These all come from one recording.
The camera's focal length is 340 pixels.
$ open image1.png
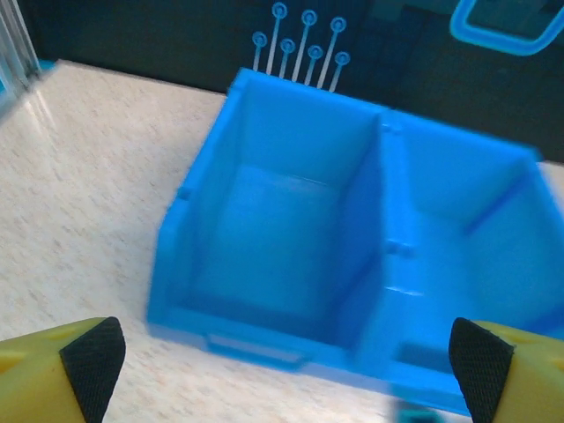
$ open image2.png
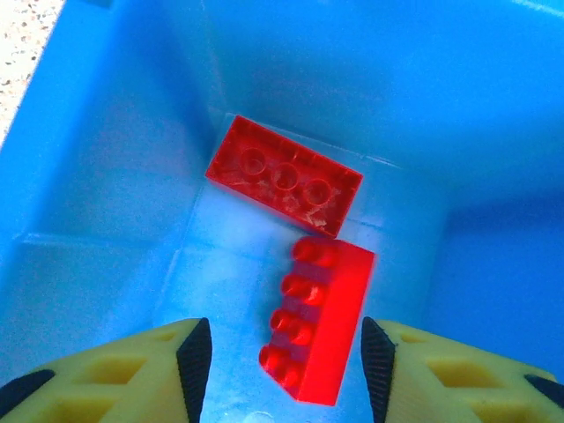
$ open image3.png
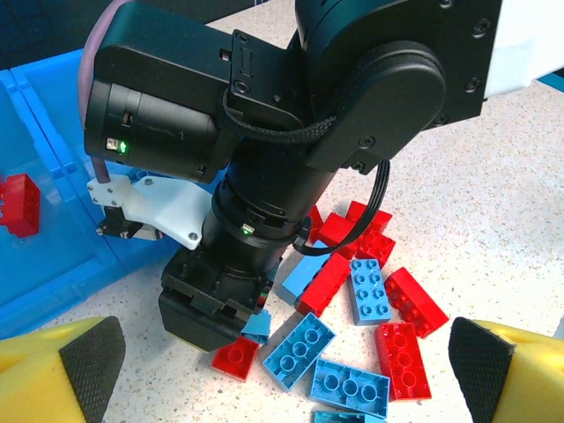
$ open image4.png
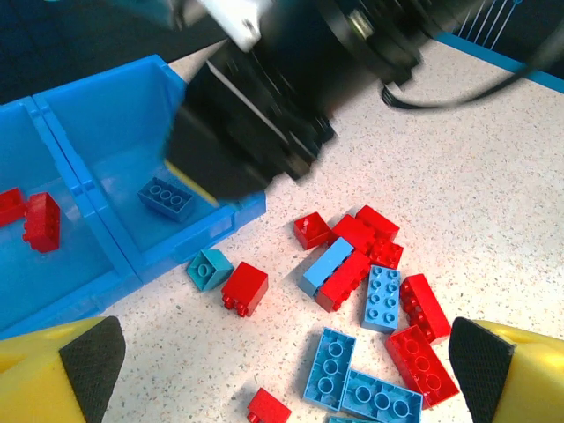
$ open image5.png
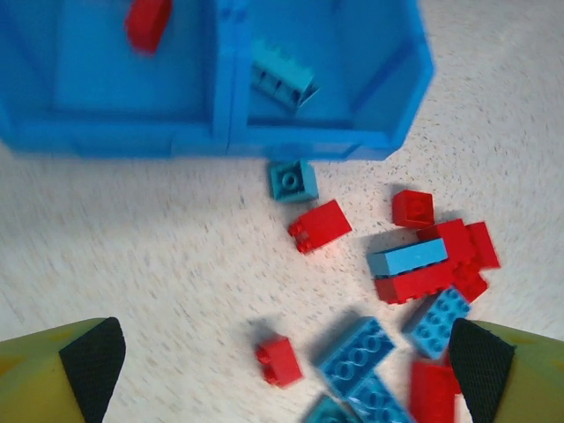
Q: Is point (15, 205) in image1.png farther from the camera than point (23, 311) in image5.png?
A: Yes
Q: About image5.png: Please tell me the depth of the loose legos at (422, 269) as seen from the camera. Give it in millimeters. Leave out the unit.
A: 303
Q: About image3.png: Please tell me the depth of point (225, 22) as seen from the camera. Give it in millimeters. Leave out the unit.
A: 657
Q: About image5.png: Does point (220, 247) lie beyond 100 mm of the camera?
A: Yes
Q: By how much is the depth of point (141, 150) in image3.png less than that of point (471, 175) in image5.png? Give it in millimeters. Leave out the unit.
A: 237
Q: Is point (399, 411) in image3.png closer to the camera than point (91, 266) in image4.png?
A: Yes
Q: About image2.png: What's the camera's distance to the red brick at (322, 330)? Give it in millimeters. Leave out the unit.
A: 137
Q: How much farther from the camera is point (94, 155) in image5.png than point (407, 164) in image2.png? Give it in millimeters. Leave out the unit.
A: 97
